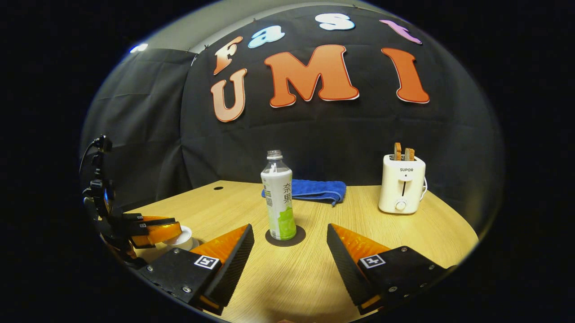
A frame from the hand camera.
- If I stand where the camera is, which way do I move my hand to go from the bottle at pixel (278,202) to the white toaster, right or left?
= right
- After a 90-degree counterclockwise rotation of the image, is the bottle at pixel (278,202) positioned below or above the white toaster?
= below
